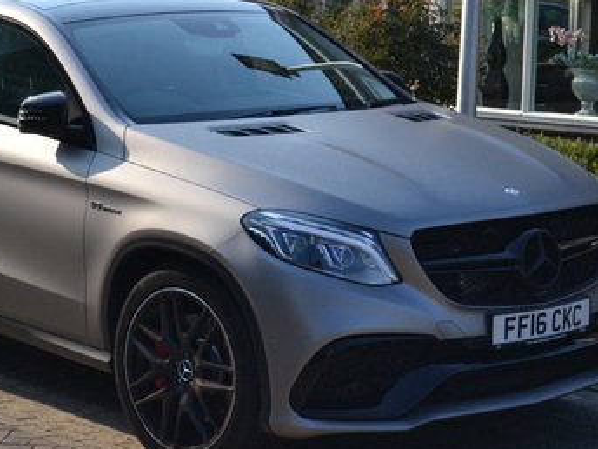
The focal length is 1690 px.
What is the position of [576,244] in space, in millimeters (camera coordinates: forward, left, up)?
(6590, -1075, -77)

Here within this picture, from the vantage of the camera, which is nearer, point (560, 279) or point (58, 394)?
point (560, 279)

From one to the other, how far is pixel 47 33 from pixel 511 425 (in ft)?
8.53

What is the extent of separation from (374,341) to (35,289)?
1754 millimetres

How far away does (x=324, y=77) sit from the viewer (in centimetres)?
759

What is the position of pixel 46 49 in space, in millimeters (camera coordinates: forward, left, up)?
(7237, 1092, 754)

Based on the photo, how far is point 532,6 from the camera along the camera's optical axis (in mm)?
16672

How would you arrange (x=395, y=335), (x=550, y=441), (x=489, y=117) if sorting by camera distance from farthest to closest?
(x=489, y=117) → (x=550, y=441) → (x=395, y=335)

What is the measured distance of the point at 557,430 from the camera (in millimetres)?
7177

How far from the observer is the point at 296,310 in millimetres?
5890

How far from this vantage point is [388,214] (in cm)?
603

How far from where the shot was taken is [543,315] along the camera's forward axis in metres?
6.31

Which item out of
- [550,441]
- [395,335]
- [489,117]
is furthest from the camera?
[489,117]

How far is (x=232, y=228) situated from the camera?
19.9 feet

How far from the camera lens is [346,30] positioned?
45.6ft

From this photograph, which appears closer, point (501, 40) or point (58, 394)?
point (58, 394)

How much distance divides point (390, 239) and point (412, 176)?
1.40 feet

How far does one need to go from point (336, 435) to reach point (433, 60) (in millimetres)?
7342

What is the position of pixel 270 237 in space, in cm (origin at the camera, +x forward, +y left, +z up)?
(601, 10, -5)

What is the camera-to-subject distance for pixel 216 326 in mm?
6161

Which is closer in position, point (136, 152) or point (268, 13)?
point (136, 152)

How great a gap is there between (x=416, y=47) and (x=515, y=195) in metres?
7.58

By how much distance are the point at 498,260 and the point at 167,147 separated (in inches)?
53.0
